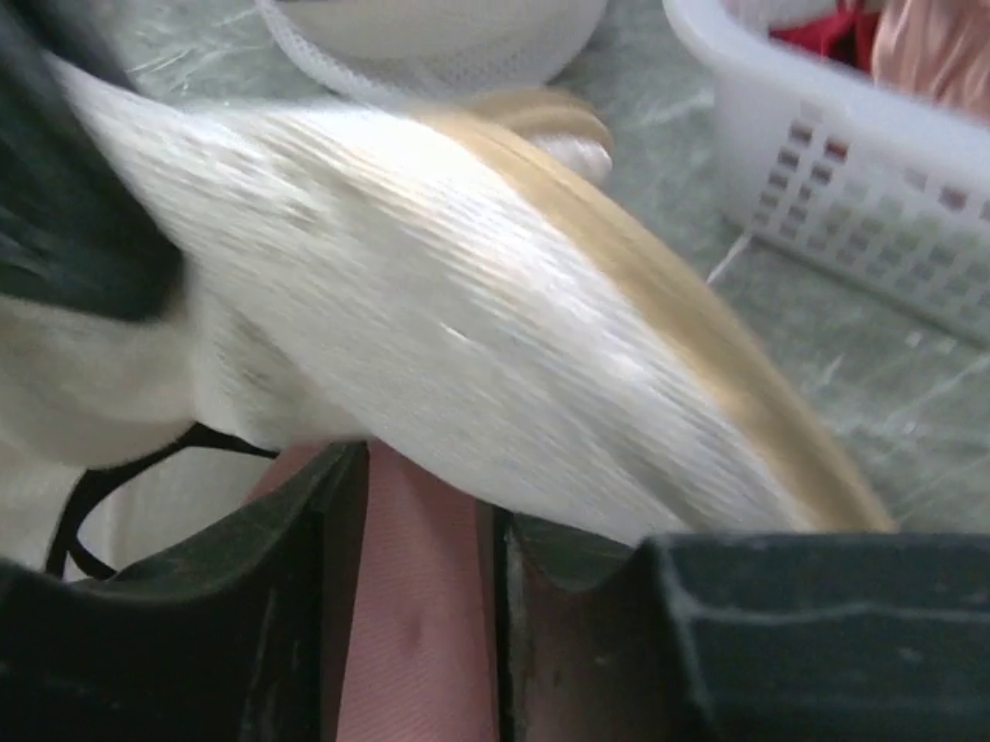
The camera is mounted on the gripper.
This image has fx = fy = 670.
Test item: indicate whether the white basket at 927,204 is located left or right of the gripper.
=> right
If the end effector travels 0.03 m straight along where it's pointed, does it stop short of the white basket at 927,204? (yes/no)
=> yes
